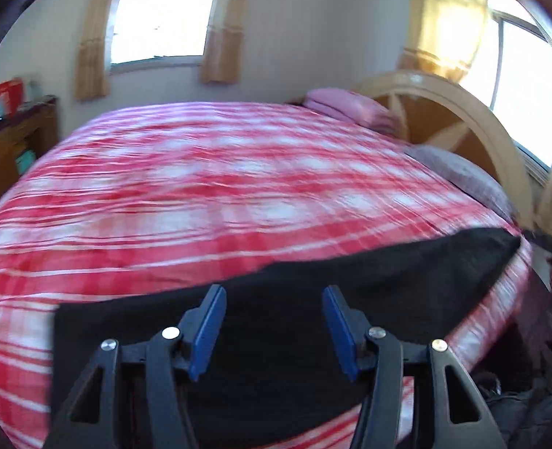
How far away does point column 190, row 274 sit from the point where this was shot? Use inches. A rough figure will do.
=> 8 in
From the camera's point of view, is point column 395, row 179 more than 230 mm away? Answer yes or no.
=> yes
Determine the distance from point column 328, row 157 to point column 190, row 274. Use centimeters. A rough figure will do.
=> 46 cm
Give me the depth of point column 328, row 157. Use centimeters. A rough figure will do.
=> 54 cm
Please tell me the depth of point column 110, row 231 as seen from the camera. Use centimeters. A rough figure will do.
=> 22 cm
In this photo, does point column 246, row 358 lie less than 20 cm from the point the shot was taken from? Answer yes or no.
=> yes
